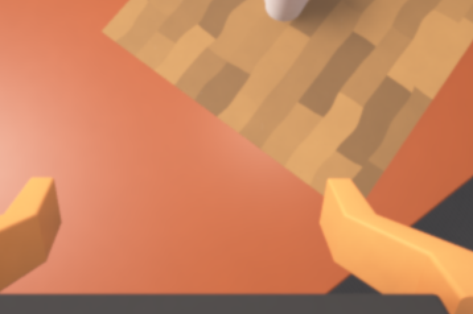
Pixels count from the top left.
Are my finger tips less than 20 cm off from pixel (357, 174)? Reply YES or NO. NO
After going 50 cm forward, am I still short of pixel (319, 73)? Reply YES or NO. NO
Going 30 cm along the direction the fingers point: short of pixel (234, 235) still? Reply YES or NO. NO
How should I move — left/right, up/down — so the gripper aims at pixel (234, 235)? Right 4.5 cm, down 25.7 cm
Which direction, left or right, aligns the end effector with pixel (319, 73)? Right
